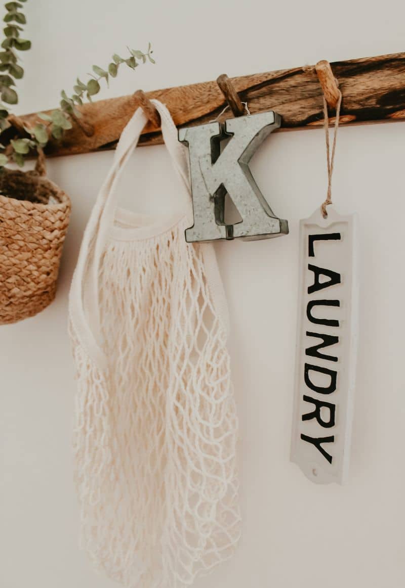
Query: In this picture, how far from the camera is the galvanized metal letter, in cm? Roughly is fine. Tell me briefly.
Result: About 67 cm.
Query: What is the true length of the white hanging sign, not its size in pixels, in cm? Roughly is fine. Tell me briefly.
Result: I make the white hanging sign about 27 cm.
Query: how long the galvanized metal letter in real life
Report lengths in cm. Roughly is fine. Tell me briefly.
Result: Around 12 cm long.
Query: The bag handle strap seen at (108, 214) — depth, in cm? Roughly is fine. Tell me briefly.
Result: About 74 cm from the camera.
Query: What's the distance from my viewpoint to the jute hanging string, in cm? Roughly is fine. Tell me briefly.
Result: 64 cm from the camera.
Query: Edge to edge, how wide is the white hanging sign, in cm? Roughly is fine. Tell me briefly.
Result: It's about 5 cm across.
